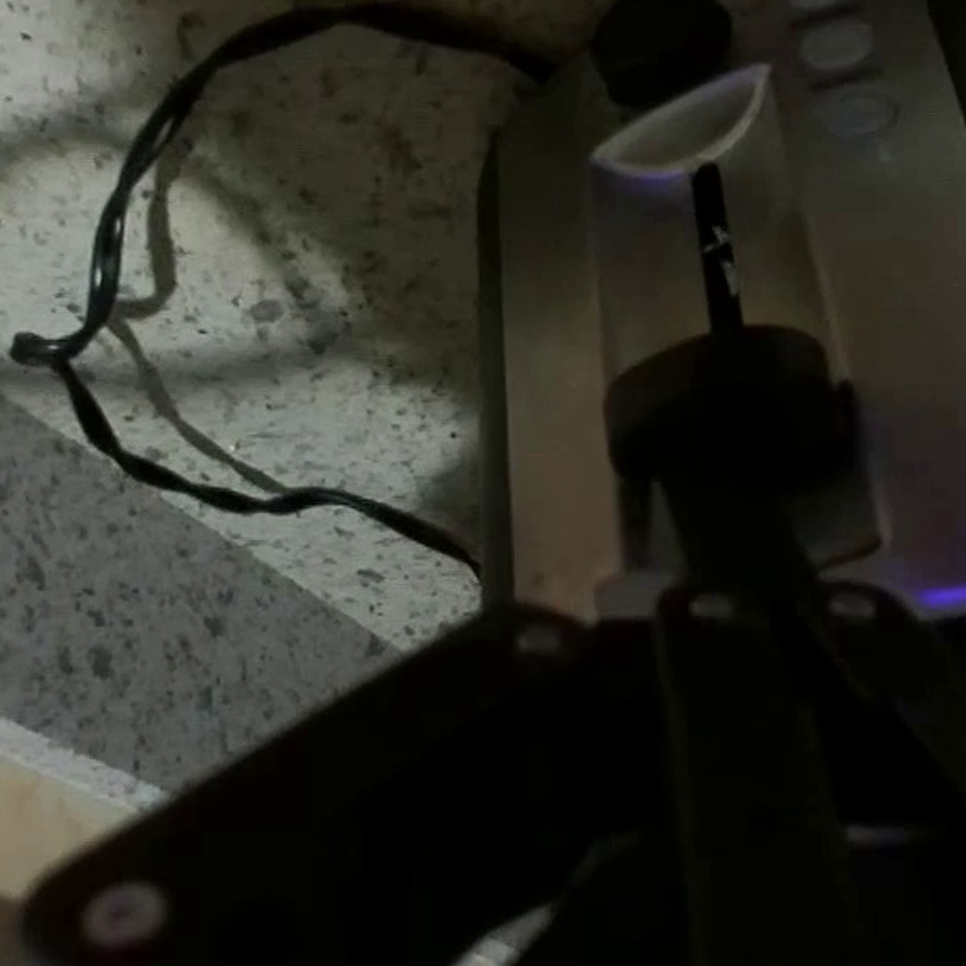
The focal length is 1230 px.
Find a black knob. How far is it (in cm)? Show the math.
Position in the image: (663, 37)
Opposite edges: (597, 70), (724, 7)
Size in pixels = √((724 - 597)² + (70 - 7)²) = 142 px
Actual size ≈ 2.8 cm
Depth = focal length × actual size / size in pixels = 1230 × 2.8 / 142 = 24.3 cm
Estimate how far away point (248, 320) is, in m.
0.379
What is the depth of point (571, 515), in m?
0.214
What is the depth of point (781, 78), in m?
0.240
